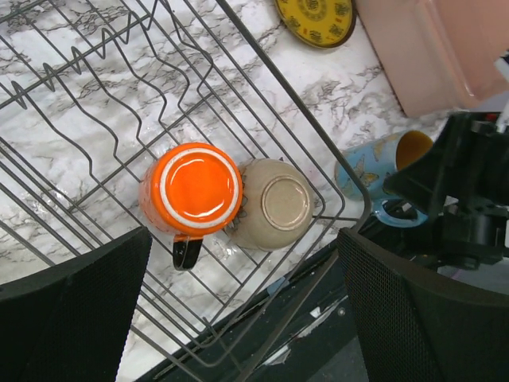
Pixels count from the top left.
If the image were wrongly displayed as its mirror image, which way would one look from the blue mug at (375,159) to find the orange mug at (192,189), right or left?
right
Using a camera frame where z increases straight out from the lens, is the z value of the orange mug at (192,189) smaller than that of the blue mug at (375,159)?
yes
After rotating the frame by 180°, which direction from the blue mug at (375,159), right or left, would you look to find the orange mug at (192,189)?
right
